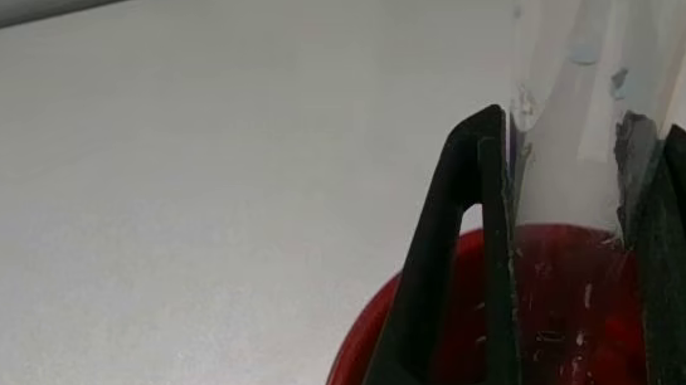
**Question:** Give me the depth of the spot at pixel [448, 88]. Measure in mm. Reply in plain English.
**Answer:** The spot at pixel [448, 88] sits 264 millimetres from the camera.

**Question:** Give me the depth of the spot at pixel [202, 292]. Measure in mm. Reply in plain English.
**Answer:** The spot at pixel [202, 292] sits 265 millimetres from the camera.

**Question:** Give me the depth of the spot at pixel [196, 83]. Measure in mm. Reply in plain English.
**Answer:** The spot at pixel [196, 83] sits 289 millimetres from the camera.

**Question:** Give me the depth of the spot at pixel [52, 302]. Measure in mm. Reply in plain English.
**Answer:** The spot at pixel [52, 302] sits 277 millimetres from the camera.

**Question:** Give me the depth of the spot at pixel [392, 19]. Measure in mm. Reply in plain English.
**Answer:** The spot at pixel [392, 19] sits 277 millimetres from the camera.

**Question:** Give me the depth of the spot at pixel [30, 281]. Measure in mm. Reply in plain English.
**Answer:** The spot at pixel [30, 281] sits 282 millimetres from the camera.

